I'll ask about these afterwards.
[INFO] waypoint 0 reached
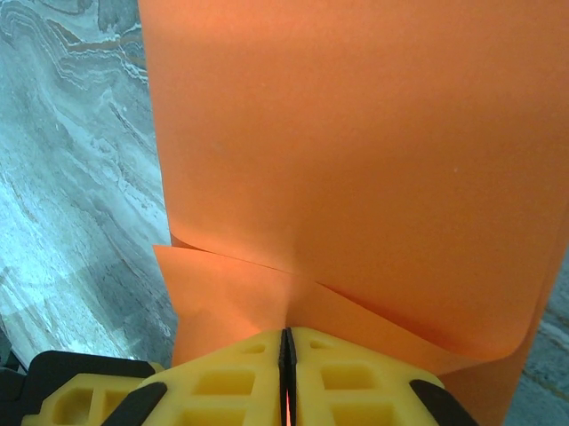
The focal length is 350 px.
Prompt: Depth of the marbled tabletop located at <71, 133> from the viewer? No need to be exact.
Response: 136 millimeters

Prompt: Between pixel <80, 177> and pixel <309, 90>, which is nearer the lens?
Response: Pixel <309, 90>

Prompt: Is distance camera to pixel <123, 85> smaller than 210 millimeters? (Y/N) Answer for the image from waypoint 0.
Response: Y

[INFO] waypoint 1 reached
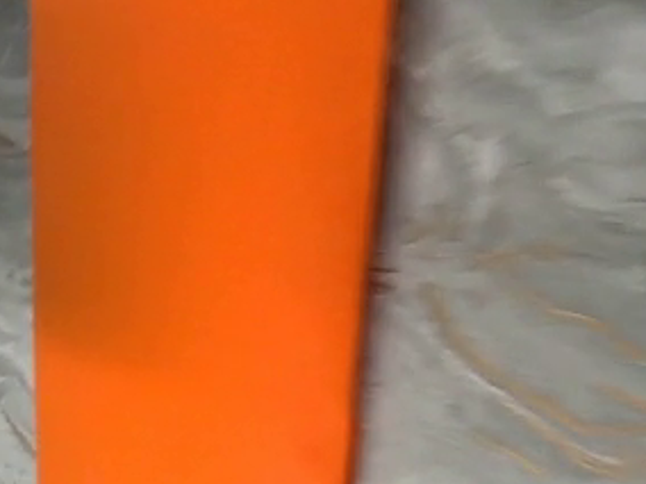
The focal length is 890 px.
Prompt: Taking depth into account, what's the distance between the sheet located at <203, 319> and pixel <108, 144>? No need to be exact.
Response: 48 millimeters

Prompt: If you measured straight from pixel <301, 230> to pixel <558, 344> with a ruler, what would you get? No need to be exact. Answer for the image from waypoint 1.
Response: 57 millimeters

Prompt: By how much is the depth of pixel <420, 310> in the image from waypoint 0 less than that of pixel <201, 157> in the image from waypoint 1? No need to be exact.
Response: 128 millimeters

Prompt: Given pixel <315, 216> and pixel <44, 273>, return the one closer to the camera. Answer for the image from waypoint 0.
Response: Pixel <315, 216>

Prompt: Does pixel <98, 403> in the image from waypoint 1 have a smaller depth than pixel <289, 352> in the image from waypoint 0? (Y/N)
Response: N

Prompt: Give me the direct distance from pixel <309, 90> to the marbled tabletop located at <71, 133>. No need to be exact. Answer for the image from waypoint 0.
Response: 112 millimeters

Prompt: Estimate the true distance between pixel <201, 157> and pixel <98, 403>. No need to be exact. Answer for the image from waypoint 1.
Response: 66 millimeters

